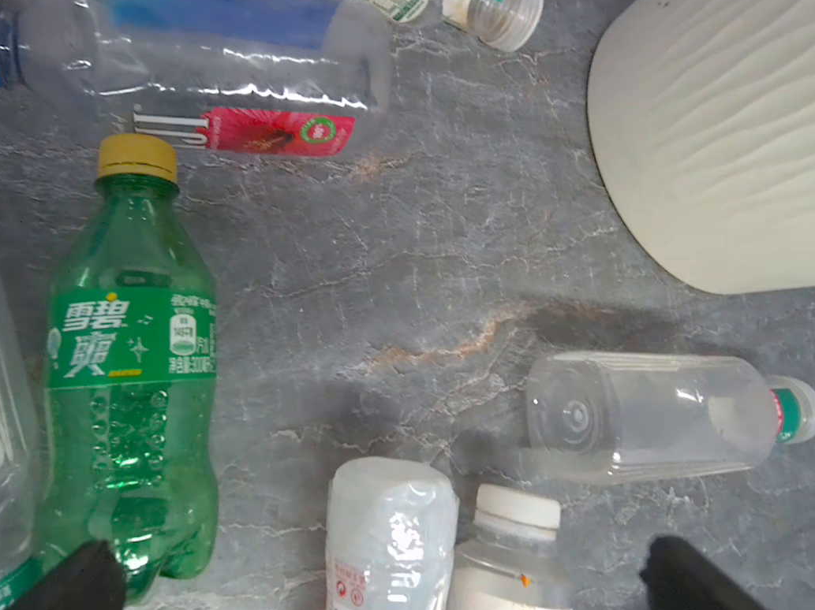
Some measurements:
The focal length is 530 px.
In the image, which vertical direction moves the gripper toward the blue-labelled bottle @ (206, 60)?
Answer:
Up
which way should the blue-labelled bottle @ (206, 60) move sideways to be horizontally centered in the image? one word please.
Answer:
Right
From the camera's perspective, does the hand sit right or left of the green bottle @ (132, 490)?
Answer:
Right
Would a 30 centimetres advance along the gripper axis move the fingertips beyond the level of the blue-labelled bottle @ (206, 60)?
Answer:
Yep
